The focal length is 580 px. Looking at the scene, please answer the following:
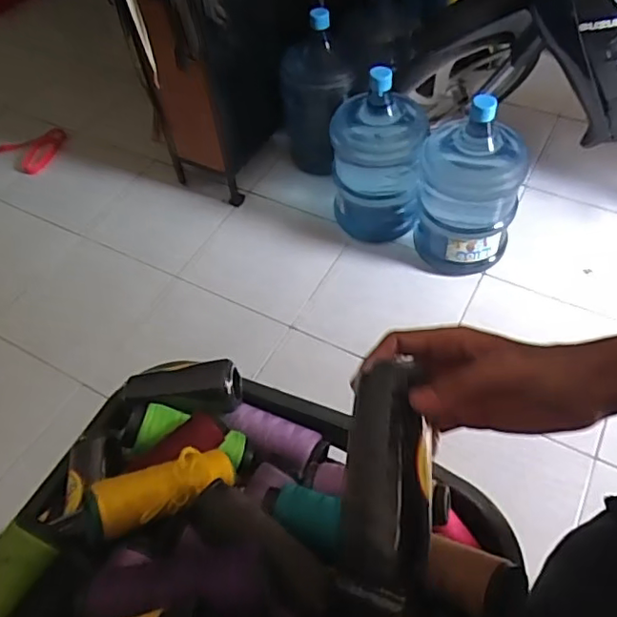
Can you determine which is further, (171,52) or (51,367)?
(51,367)

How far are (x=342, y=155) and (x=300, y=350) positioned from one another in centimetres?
53.7

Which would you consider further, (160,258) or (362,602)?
(160,258)

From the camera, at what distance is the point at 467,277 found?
5.161 feet

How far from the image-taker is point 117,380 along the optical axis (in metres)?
1.466

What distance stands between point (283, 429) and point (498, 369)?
0.957ft

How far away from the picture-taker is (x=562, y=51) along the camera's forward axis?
1.425m

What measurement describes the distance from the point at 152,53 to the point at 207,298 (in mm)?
626

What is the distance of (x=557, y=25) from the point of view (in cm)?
137.9

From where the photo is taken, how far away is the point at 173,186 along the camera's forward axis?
1836 mm

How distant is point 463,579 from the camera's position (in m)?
0.426

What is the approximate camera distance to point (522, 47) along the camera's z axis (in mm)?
1455

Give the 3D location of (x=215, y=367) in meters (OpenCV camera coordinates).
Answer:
(-0.090, 0.057, 0.567)

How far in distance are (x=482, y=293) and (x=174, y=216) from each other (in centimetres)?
92.7

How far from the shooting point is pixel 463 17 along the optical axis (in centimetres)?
136.4

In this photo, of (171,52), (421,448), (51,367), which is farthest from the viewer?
(51,367)

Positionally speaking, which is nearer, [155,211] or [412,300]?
[412,300]

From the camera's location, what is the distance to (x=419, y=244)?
1.681 metres

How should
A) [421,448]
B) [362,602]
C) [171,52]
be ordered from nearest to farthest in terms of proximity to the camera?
[421,448], [362,602], [171,52]

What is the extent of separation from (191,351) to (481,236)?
80.3cm

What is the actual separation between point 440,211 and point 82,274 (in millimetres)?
1024

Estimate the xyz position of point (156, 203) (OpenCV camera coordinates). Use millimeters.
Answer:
(-471, -326, 1790)

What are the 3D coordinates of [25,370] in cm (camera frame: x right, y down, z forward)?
(-73.7, 16.0, 152.0)
